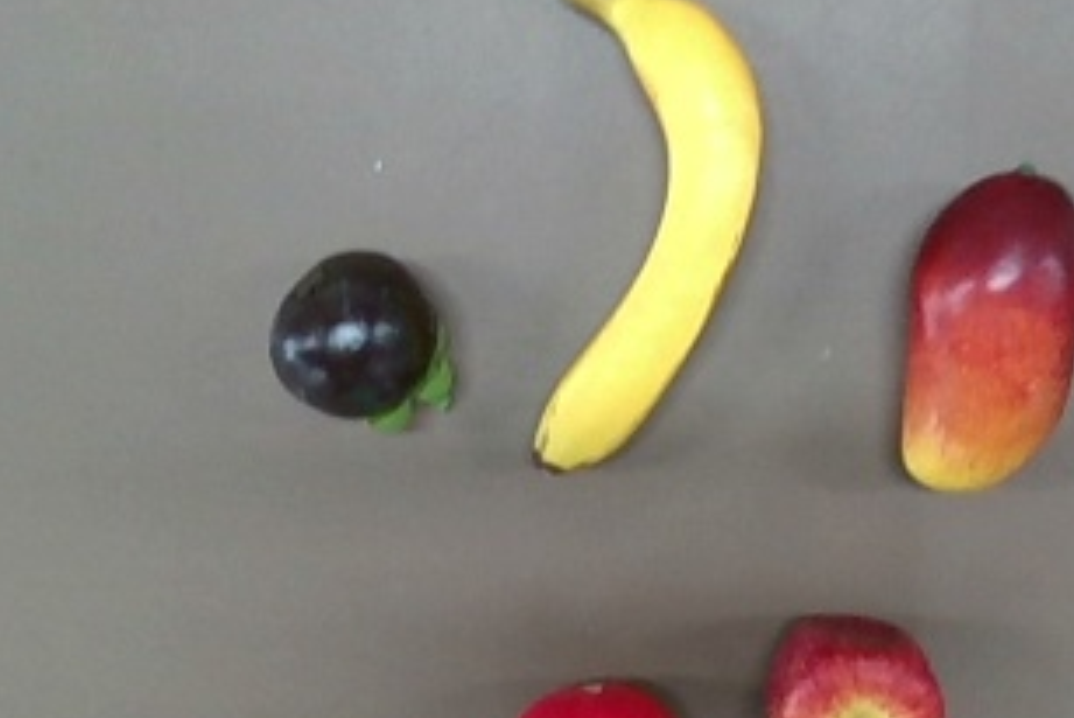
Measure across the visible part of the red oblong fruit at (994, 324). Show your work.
Physical size: about 11.5 cm
Endpoints: (983, 488), (1005, 174)
Apparent size = sqrt((1005 - 983)^2 + (488 - 174)^2) = 315 px
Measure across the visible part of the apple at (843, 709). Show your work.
Physical size: about 6.5 cm
Endpoints: (767, 709), (942, 709)
Apparent size = 942 - 767 = 175 px
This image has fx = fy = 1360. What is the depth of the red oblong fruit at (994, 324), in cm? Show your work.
Distance = focal length * physical size / apparent size = 1360 * 11.5 / 315 = 49.7 cm
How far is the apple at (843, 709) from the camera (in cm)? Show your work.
Distance = focal length * physical size / apparent size = 1360 * 6.5 / 175 = 50.5 cm
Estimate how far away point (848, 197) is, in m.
0.53
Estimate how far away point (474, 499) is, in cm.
54.9
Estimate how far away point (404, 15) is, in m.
0.51
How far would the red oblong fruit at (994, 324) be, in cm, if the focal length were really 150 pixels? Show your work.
Distance = focal length * physical size / apparent size = 150 * 11.5 / 315 = 5.5 cm
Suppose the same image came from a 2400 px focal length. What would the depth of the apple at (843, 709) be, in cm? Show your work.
Distance = focal length * physical size / apparent size = 2400 * 6.5 / 175 = 89.1 cm
